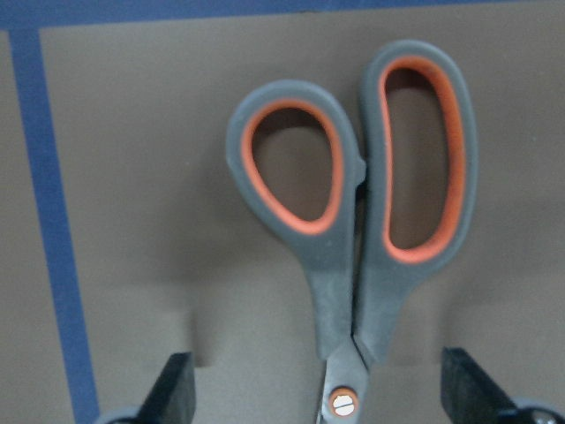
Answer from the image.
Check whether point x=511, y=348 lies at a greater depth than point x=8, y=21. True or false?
True
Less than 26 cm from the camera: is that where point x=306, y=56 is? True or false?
True
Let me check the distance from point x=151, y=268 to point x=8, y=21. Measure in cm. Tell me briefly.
About 9.1 cm.
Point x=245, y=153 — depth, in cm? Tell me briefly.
About 13.1 cm.
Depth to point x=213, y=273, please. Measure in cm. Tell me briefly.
The depth is 14.4 cm.
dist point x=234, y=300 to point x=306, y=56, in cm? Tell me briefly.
That's roughly 8.6 cm.
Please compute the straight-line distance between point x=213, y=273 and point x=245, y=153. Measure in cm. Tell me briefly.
Roughly 4.4 cm in a straight line.
